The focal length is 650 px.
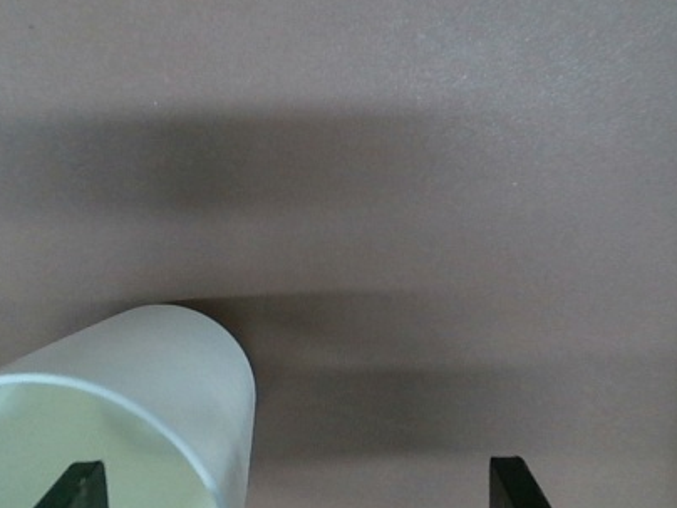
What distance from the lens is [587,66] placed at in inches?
7.15

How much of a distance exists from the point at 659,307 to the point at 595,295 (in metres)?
0.02

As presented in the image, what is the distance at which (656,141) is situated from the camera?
0.18 metres

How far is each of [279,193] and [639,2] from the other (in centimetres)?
11.6

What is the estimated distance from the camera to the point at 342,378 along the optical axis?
20.5cm

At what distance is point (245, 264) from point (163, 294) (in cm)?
2.8

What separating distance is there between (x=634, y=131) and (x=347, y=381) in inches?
4.47

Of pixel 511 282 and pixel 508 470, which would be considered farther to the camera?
pixel 511 282

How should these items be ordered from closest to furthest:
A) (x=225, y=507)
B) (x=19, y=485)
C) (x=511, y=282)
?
(x=225, y=507), (x=19, y=485), (x=511, y=282)

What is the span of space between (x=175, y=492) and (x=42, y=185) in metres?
0.10

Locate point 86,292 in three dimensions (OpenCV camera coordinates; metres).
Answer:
(-0.079, 0.012, 0.204)

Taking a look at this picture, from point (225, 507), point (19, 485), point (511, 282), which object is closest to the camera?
point (225, 507)

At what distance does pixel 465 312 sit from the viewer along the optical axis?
199 mm

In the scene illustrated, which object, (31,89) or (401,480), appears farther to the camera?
(401,480)

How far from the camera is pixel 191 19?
18.4cm

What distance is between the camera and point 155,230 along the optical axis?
0.20m

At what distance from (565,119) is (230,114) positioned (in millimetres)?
97

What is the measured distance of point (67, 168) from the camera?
0.642 feet

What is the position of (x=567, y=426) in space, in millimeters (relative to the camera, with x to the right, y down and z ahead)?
(72, 54, 205)

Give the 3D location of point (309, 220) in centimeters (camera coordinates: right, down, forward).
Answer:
(-0.9, -1.0, 19.5)

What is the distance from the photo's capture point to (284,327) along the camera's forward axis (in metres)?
0.20

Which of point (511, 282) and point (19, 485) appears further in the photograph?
point (511, 282)

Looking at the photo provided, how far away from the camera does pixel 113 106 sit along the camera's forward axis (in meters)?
0.19
